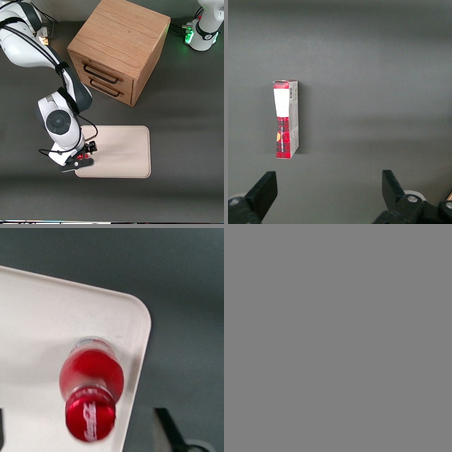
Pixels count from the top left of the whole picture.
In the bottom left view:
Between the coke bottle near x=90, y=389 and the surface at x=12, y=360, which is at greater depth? the surface at x=12, y=360
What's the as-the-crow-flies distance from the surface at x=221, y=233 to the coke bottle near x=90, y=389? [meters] 0.272 meters
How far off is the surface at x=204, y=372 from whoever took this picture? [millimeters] 339 millimeters
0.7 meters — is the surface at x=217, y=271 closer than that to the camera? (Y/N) Y
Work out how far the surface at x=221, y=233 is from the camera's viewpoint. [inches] 12.8 inches
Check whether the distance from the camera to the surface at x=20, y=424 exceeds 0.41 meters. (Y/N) N
